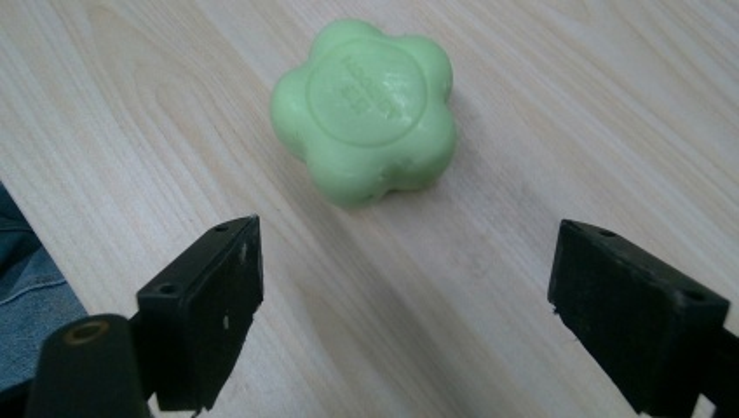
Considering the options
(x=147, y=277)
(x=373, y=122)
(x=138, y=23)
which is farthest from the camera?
(x=138, y=23)

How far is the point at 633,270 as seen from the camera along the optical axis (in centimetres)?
7.0

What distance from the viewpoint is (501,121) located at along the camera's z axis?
0.159 m

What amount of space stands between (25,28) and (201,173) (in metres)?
0.105

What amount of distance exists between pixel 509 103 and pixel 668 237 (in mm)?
83

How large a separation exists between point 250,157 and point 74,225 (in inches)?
2.87

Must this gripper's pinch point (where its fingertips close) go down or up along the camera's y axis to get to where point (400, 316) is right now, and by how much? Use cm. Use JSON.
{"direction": "down", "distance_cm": 3.4}

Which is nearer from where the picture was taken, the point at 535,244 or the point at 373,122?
the point at 373,122

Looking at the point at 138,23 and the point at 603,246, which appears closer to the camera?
the point at 603,246

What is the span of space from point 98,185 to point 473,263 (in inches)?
5.97

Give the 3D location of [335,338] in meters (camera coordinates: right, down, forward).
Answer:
(-0.012, 0.048, 0.140)

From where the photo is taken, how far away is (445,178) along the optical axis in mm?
153

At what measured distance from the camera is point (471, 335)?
0.141 metres

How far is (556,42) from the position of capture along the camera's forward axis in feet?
0.548

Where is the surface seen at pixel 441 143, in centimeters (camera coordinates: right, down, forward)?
(2.3, -2.1, 12.1)

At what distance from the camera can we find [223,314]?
0.074m

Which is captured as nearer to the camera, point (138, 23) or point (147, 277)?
point (147, 277)

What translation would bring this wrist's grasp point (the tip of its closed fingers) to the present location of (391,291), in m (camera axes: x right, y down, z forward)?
(0.000, 0.025, 0.032)

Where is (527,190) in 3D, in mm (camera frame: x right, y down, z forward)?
(64, -7, 153)

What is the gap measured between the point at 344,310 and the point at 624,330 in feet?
0.303

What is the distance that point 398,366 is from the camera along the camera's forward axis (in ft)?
0.454

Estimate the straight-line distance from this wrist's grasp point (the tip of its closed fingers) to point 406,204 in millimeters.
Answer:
40

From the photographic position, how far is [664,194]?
15.4 centimetres

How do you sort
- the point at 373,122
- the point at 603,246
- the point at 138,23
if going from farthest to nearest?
the point at 138,23, the point at 373,122, the point at 603,246

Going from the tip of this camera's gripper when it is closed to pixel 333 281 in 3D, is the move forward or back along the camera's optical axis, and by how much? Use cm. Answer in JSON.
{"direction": "forward", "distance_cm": 3.2}

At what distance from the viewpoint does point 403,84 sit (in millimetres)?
123

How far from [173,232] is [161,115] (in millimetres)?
50
